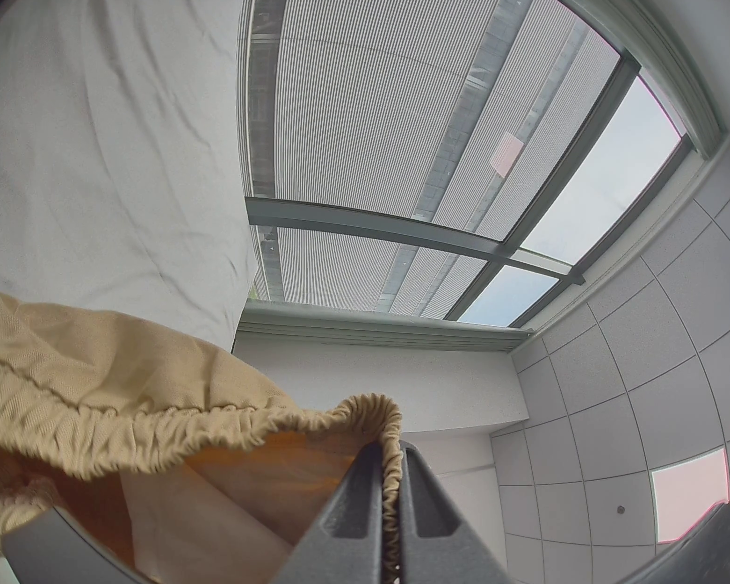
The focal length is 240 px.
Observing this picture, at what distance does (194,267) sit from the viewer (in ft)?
2.36

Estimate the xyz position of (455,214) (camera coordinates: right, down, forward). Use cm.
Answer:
(54.9, -48.9, 141.4)

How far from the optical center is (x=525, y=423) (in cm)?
205.8

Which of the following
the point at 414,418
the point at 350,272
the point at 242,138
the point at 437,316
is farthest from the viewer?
the point at 437,316

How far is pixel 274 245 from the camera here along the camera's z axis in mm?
1419

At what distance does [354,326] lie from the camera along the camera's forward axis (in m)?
1.88

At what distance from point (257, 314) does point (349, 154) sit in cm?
124.9

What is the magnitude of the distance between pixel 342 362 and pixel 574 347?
2.14 m

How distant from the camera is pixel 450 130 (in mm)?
1018

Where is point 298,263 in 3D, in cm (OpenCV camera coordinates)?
(-43.3, -18.5, 155.5)

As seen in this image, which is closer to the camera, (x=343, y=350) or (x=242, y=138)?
(x=242, y=138)

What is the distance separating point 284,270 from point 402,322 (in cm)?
97.4

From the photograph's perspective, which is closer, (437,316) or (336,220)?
(336,220)

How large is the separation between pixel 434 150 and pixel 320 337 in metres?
1.56

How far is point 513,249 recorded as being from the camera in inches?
61.23

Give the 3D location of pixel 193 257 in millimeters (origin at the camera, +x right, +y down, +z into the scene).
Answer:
(-561, -121, 710)

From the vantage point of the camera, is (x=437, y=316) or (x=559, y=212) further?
(x=437, y=316)

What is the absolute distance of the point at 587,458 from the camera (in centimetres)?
123.9

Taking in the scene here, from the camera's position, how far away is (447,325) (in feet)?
6.55

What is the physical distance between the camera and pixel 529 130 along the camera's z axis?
0.96 metres

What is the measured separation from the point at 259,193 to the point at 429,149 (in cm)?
92.2

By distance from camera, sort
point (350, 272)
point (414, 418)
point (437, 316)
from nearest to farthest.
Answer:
point (350, 272) → point (414, 418) → point (437, 316)

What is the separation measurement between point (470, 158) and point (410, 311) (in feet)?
4.18
